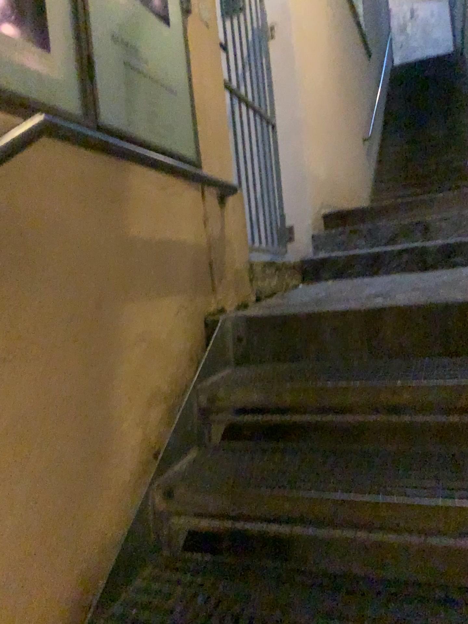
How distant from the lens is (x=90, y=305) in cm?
124

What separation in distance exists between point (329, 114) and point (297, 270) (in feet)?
6.98

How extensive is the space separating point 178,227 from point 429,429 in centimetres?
99

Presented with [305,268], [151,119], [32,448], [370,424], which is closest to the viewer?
[32,448]

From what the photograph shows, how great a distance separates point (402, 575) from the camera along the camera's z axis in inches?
41.8

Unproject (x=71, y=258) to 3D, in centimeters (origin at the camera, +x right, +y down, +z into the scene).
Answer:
(-37, -11, 119)

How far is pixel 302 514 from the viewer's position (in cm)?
111

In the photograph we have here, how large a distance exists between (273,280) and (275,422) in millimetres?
1311

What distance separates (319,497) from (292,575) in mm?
173

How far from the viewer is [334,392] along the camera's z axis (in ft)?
4.44

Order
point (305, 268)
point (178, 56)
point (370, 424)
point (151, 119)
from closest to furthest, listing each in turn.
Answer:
point (370, 424), point (151, 119), point (178, 56), point (305, 268)

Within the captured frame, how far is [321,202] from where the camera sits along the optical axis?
153 inches

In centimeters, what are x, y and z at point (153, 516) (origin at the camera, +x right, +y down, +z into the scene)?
(-19, 50, 123)

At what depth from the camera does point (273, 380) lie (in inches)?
59.6

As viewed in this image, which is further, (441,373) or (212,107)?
(212,107)

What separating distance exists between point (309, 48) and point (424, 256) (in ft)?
7.36

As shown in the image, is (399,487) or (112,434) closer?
(399,487)

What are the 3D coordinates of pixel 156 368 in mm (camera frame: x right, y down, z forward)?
(-224, 183, 1514)

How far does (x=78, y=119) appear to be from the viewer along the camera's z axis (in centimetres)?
127

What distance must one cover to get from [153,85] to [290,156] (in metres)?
2.08

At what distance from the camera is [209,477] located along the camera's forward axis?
129 cm

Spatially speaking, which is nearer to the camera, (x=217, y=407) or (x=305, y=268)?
(x=217, y=407)

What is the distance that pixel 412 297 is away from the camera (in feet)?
7.15
